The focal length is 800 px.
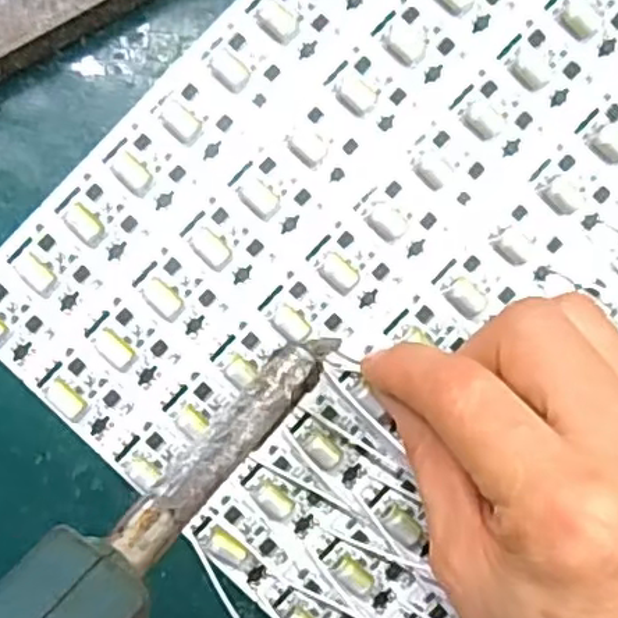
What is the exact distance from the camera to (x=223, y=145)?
0.259 m

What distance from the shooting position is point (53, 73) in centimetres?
25.7

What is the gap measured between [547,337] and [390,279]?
0.219 ft

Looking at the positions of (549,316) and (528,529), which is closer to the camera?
(528,529)

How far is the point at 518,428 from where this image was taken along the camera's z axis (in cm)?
19.7

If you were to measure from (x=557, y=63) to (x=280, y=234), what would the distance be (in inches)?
4.14

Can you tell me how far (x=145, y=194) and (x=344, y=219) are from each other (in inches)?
2.55

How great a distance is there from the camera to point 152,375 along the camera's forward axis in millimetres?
256

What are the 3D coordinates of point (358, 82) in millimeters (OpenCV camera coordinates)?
(15, -73, 264)

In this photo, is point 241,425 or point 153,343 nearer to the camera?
point 241,425

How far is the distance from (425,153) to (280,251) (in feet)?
0.185

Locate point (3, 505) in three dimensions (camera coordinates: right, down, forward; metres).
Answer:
(-0.099, 0.064, 0.251)

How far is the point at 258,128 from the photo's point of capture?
26.0 centimetres

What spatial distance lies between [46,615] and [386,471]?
0.133m

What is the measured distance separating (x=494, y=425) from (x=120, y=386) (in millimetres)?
120

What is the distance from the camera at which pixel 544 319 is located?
211 millimetres

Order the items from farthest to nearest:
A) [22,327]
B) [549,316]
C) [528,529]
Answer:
[22,327] → [549,316] → [528,529]

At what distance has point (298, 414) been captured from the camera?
261mm

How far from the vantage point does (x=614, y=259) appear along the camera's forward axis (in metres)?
0.270

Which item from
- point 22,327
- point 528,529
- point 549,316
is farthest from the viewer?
point 22,327

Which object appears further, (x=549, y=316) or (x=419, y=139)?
(x=419, y=139)

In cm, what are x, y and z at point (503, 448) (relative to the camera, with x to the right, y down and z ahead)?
(4.5, 3.3, 19.5)

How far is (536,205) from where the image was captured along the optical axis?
26.9cm
